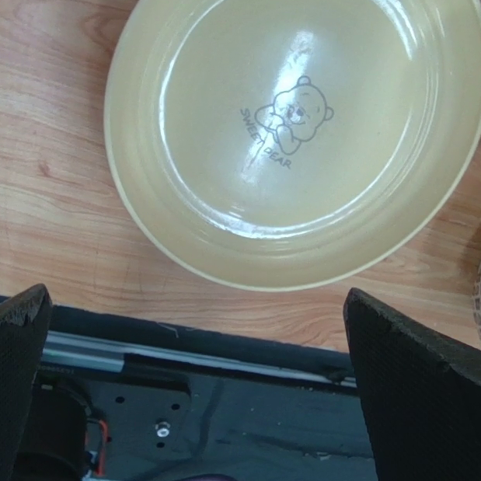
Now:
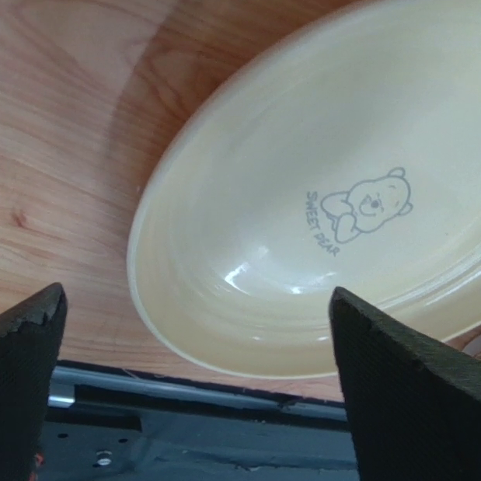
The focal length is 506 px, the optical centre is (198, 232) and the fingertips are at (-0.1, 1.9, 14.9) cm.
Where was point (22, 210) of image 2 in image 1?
[45, 161]
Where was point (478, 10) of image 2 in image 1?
out of view
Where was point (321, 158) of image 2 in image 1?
[238, 78]
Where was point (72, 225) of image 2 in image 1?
[82, 170]
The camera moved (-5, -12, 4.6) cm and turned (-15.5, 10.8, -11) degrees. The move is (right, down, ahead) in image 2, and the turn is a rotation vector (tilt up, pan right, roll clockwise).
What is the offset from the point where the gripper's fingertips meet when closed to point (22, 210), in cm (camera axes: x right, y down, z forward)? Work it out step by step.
Same point in image 1: (45, 161)
Lens distortion: small
With the camera's turn undone = (45, 161) rotated by (15.5, -10.8, 11) degrees = (-53, -45)
Shift in y = -45 - 210 = -255 px
Pixels from centre = -45 - 232 = -277 px
Depth = (focal length · move down - pixels from centre · move ahead) / shift = (506 · (-12) - (-277) · 4.6) / (-255) = (-6072 - (-1274.2)) / (-255) = -4797.8 / (-255) = 18.8 cm
Right of the camera = (x - centre x) · depth / focal length = (22 - 198) · 18.8 / 506 = -6.5 cm
Down from the camera = (y - centre y) · depth / focal length = (210 - 232) · 18.8 / 506 = -0.8 cm
Offset = (right, down, depth) - fingertips = (-6.5, -0.8, 18.8) - (-0.1, 1.9, 14.9) = (-6.4, -2.7, 3.9) cm
Between the fingers? no
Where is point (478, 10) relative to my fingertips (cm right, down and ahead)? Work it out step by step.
Same point in image 1: out of view, so can't triangulate
Depth ≈ 15.2 cm
Right of the camera ≈ 8.5 cm
Down from the camera ≈ -6.8 cm
Offset = (right, down, depth) - fingertips = (8.5, -6.8, 15.2) - (-0.1, 1.9, 14.9) = (8.6, -8.7, 0.3) cm
Between the fingers? no
